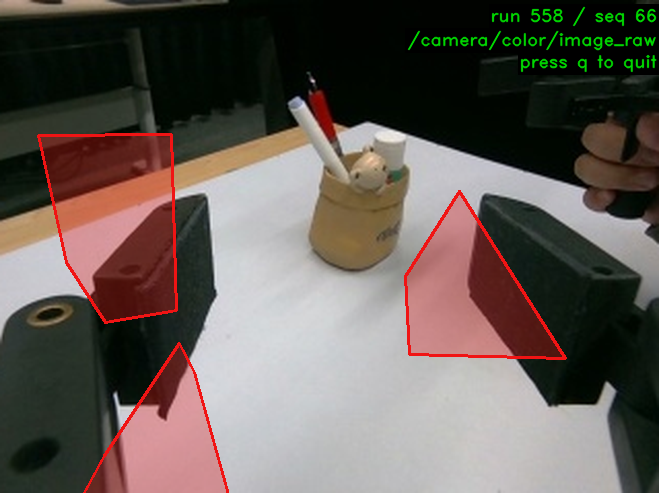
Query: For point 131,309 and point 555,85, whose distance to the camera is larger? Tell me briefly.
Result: I think point 555,85.
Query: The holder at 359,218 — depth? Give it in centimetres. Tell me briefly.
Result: It's 36.0 centimetres away.
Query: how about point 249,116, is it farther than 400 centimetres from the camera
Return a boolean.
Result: false
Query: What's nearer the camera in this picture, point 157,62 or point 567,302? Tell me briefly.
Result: Pretty sure it's point 567,302.
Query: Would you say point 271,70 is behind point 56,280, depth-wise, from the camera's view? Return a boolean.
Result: true
